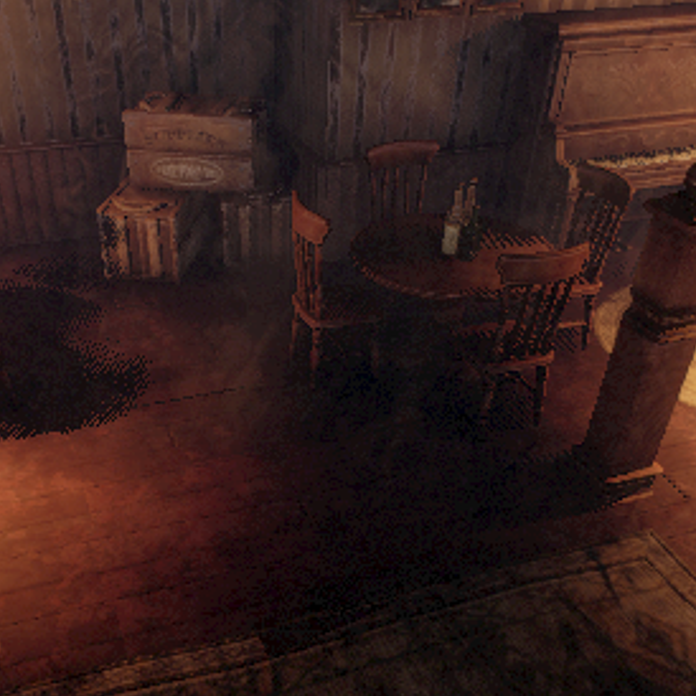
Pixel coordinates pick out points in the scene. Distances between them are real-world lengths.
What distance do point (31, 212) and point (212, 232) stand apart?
5.53ft

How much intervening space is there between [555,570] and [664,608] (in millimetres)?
550

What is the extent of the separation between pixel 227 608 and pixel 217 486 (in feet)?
3.30

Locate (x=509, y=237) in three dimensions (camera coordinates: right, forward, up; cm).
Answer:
(110, 615, 70)

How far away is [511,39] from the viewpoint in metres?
7.56

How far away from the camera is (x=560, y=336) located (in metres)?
6.66

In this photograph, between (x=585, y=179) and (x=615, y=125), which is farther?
(x=615, y=125)

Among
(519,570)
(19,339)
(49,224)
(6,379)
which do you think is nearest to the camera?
(519,570)

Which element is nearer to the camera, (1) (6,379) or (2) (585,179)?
(1) (6,379)

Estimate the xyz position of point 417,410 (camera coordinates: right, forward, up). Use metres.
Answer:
(0.46, 5.63, -0.46)

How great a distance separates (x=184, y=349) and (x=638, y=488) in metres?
3.34

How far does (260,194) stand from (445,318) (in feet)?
7.25

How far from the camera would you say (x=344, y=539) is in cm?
442

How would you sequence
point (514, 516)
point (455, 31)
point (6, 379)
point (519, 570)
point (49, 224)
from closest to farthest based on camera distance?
point (519, 570) → point (514, 516) → point (6, 379) → point (455, 31) → point (49, 224)

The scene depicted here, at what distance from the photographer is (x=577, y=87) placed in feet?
24.1

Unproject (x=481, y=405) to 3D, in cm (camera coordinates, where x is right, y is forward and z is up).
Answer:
(82, 526, -40)

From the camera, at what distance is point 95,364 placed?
19.5 ft

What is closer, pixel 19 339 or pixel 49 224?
pixel 19 339

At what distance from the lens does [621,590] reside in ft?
13.6

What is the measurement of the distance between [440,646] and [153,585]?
150cm

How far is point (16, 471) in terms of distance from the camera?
4.79 meters

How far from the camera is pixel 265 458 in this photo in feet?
16.6

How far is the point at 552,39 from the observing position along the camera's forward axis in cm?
717
